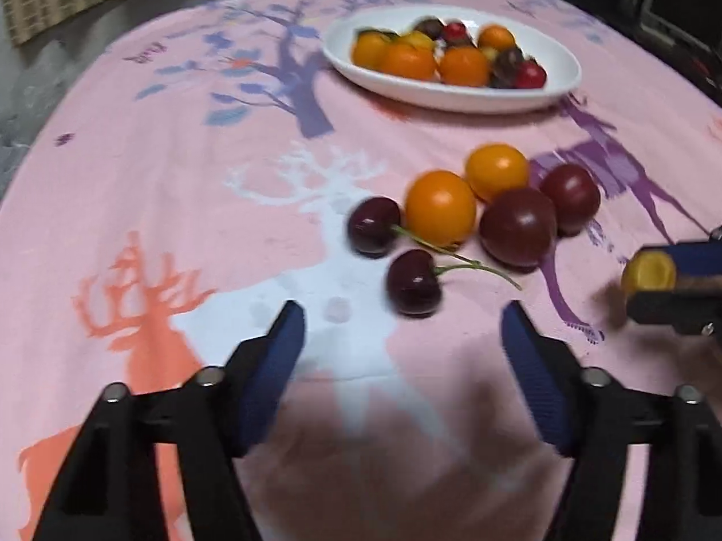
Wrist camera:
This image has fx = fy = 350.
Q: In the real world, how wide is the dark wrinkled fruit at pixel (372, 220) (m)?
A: I'd say 0.023 m.
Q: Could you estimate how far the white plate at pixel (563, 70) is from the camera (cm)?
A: About 30.6 cm.
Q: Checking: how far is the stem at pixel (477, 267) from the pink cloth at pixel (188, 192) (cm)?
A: roughly 18.4 cm
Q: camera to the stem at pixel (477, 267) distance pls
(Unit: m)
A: Looks like 0.172 m.
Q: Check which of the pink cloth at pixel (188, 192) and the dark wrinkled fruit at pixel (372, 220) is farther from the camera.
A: Probably the pink cloth.
